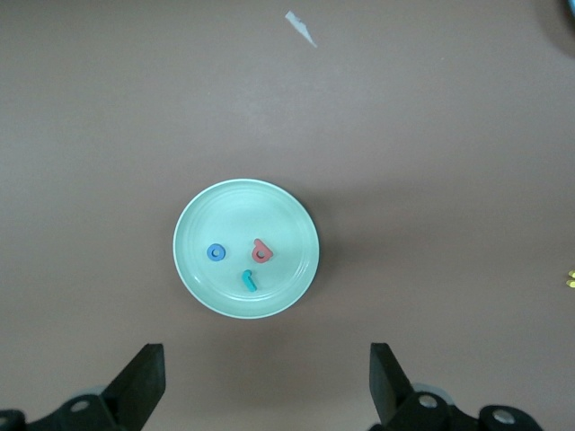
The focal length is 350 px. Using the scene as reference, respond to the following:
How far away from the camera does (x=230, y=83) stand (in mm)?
448

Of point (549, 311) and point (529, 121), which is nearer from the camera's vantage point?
point (529, 121)

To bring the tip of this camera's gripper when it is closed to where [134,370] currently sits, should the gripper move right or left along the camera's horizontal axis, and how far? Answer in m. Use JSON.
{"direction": "left", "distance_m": 0.046}

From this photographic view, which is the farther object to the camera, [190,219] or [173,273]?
[173,273]

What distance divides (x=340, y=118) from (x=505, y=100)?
0.213 meters

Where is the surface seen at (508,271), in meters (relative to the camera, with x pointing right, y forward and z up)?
(0.314, 0.495, -0.075)

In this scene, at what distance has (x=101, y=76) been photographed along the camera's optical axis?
0.449 metres

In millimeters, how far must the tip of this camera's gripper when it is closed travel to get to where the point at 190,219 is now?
339

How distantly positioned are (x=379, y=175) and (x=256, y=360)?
1.085 feet

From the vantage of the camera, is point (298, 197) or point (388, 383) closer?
point (388, 383)

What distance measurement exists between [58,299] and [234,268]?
0.895 feet

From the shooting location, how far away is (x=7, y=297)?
516mm

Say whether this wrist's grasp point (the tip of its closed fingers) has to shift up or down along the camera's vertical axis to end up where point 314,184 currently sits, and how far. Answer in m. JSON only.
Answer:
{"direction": "up", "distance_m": 0.110}

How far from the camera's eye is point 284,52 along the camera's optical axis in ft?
1.440

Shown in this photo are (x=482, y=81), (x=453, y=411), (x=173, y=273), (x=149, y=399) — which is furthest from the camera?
(x=173, y=273)

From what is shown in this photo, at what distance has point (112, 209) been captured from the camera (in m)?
0.486

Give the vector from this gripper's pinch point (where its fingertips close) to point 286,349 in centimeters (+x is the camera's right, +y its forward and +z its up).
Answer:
(0.4, 36.3, -13.6)

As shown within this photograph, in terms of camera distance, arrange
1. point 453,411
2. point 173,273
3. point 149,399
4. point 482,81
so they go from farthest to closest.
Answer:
point 173,273 → point 482,81 → point 149,399 → point 453,411

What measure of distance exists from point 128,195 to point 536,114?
1.826 ft

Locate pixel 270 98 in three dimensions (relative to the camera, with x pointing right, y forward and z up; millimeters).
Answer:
(-25, 451, 157)

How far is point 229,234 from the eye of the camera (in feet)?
1.596

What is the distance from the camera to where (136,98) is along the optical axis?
1.488 ft

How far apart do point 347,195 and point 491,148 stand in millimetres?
201

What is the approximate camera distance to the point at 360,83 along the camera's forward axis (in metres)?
0.445

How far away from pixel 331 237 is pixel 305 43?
0.839 feet

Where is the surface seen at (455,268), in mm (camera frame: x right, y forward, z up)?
(237, 496, -71)

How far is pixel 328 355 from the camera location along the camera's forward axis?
52.8 centimetres
